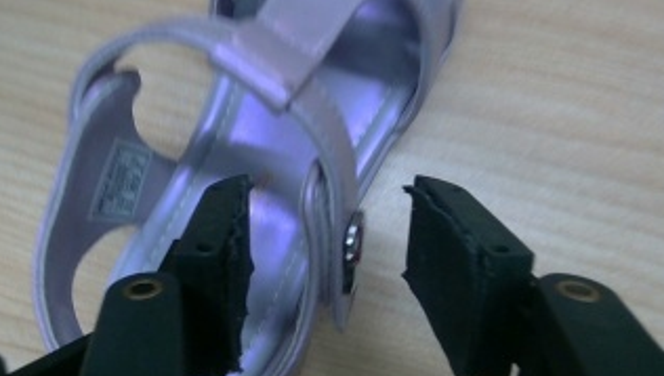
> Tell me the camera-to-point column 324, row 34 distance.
0.102 meters
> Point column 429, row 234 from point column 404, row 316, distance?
0.054 meters
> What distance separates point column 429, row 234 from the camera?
0.092 meters
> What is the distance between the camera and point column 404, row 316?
0.138 meters
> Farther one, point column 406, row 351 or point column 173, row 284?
point column 406, row 351
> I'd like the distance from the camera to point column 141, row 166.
0.128 meters
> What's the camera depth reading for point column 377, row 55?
0.141 meters
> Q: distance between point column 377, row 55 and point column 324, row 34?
0.042 meters
